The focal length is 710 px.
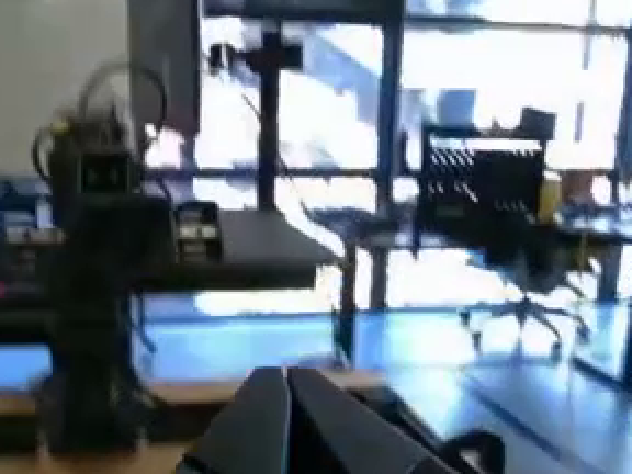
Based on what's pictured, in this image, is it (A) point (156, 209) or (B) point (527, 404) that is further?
(B) point (527, 404)

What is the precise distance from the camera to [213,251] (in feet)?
3.82

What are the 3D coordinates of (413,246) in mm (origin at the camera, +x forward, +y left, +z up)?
(2690, -347, -40)

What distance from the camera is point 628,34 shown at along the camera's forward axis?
4.25 meters

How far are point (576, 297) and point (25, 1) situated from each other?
295.3 centimetres

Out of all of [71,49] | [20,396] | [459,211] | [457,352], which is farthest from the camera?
[457,352]

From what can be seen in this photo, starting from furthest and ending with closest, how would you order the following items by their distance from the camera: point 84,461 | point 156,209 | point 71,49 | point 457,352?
point 457,352 > point 71,49 > point 84,461 > point 156,209

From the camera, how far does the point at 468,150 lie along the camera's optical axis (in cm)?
266.8

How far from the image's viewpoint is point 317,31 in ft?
12.26

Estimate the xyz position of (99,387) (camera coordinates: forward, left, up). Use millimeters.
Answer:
(769, 241, -168)

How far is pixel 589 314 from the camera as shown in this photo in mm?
4025

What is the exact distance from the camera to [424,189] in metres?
2.66

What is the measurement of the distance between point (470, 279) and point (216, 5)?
1913 millimetres

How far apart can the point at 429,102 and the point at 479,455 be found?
10.870 ft

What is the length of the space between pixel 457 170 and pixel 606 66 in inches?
80.01

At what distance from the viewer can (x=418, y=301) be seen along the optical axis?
3819mm

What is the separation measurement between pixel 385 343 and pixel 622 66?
6.783ft

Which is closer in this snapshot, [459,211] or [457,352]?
[459,211]

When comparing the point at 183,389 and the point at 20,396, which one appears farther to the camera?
the point at 183,389

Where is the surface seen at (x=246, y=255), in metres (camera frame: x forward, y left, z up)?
(1.167, 0.115, -0.031)

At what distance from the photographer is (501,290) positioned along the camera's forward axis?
395.0 centimetres

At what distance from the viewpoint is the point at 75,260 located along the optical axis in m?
0.56

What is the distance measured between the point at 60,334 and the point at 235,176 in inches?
111.09
